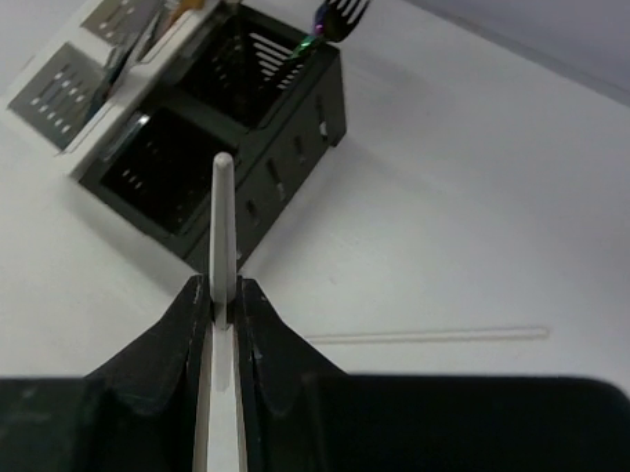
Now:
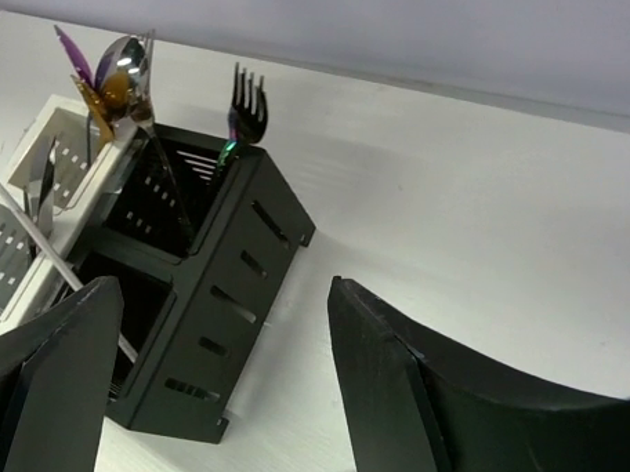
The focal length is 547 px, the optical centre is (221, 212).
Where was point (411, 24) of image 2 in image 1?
out of view
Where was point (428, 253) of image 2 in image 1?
[440, 173]
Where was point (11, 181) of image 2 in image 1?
[85, 24]
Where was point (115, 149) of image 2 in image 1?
[195, 18]
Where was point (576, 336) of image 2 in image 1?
[542, 262]
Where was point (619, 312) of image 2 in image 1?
[580, 250]
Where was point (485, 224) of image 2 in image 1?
[493, 159]
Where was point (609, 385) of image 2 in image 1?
[556, 303]
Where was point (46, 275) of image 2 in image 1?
[114, 119]
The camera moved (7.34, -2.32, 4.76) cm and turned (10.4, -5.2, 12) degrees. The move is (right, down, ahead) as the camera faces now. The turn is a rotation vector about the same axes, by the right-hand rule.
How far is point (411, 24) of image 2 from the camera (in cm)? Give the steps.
In image 1: out of view, so can't triangulate
Depth by eye ≈ 42.8 cm
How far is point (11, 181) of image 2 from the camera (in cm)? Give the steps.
In image 1: (85, 24)
Lens distortion: small
Corrected for the turn = (85, 24) rotated by (-10.4, 5.2, -12) degrees = (117, 157)
Disparity in x = 117 - 11 = 106 px
Pixels from centre = 117 - 221 = -104 px
Depth = (focal length * move right - pixels from centre * move ahead) / disparity = (547 * 7.34 - (-104) * 4.76) / 106 = (4014.98 - (-495.04)) / 106 = 4510.02 / 106 = 42.5 cm
